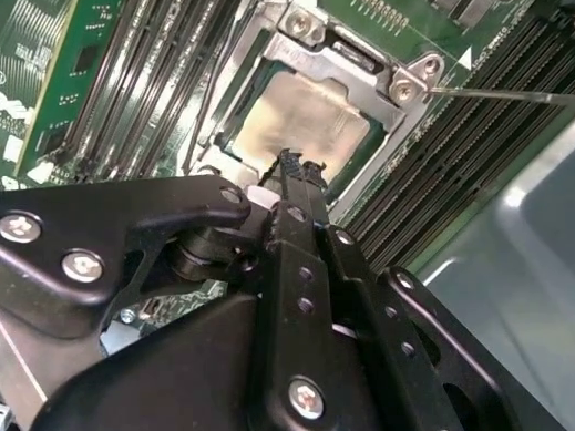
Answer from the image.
[request] Can you tell how far the point at (402, 10) is from the camera?
[reply] It's roughly 15.4 cm from the lens.
[request] For the thin locking lever @ (530, 95) and the point at (256, 388), whose distance to the camera is larger?
[reply] The thin locking lever @ (530, 95), by depth.
[request] Which is more close to camera, the cpu @ (325, 112) or the point at (384, 344)?
[reply] It looks like the point at (384, 344) is nearer.
[request] How far into the scene is the point at (531, 2), counting from the camera?
[reply] It's 15.4 cm away.
